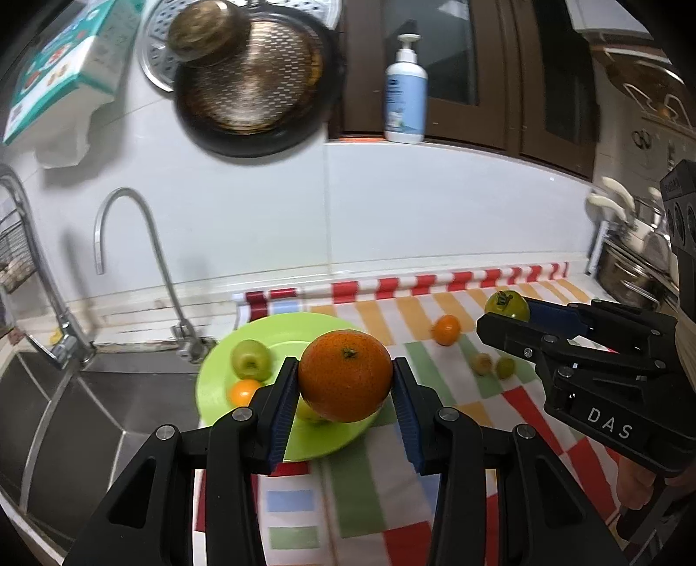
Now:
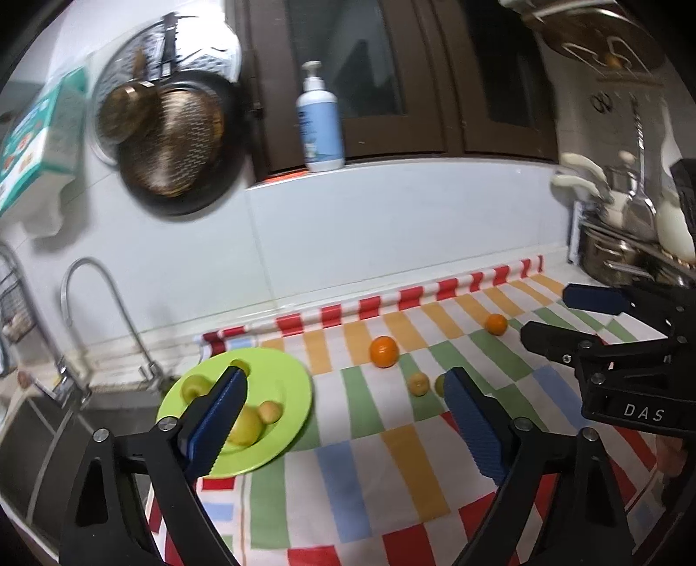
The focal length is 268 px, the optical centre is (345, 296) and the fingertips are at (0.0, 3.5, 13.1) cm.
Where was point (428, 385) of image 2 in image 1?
[490, 365]
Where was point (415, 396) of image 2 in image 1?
[478, 375]
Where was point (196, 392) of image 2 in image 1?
[253, 361]
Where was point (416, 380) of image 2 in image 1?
[482, 359]
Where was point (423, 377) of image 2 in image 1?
[487, 357]
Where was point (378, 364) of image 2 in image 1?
[440, 342]
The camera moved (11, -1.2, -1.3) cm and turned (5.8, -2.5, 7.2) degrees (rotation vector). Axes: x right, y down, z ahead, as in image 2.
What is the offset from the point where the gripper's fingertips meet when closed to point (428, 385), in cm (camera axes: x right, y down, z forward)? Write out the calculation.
Match in image 1: (490, 365)
Lens distortion: too large to triangulate
Estimated depth ≈ 28.6 cm
Right of the camera ≈ 9.6 cm
Down from the camera ≈ 10.2 cm
From the fingertips = (right, down, depth) − fingertips = (9.6, 10.2, 28.6) − (0.0, 3.5, 13.1) = (9.6, 6.7, 15.5) cm
If I closed now, would that point be between the fingertips? no
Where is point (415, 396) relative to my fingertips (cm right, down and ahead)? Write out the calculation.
Match in image 1: (478, 375)
Lens distortion: too large to triangulate
Estimated depth ≈ 29.2 cm
Right of the camera ≈ 8.3 cm
Down from the camera ≈ 11.8 cm
From the fingertips = (right, down, depth) − fingertips = (8.3, 11.8, 29.2) − (0.0, 3.5, 13.1) = (8.3, 8.3, 16.1) cm
If I closed now, would that point be between the fingertips? no
